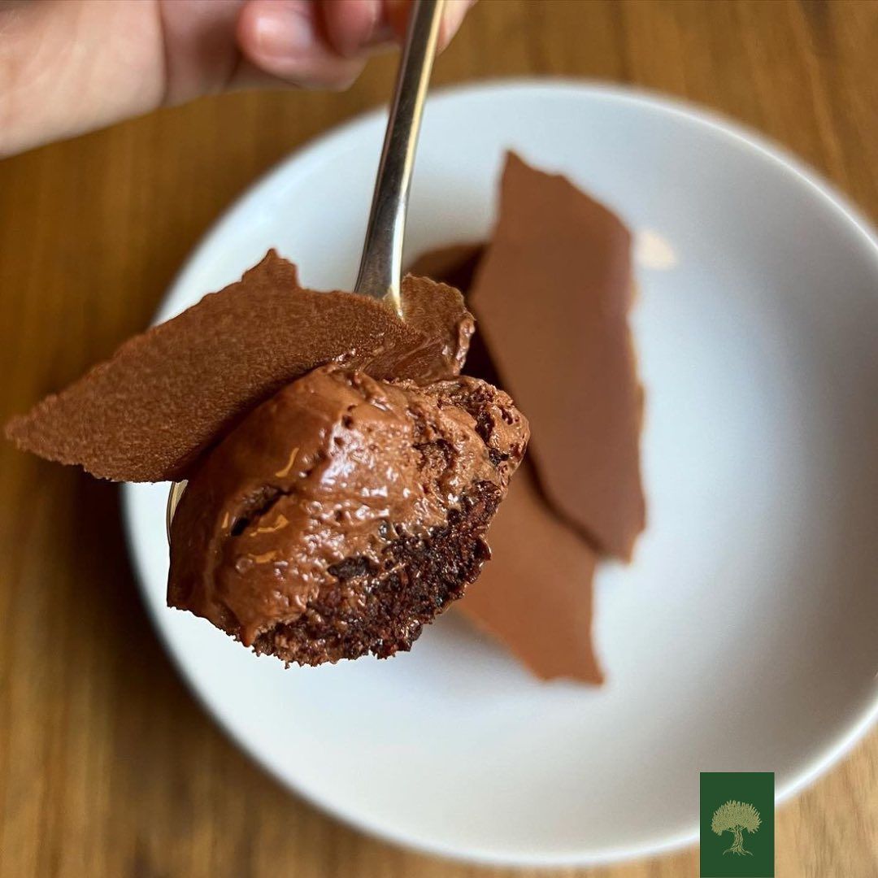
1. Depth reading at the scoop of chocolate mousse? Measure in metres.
about 0.166 m
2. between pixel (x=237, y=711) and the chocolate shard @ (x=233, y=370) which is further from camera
pixel (x=237, y=711)
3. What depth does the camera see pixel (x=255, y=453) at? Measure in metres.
about 0.166 m
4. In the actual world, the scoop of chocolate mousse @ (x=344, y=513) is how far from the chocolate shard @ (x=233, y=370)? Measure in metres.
about 0.023 m
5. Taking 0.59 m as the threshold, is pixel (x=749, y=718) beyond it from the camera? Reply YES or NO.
NO
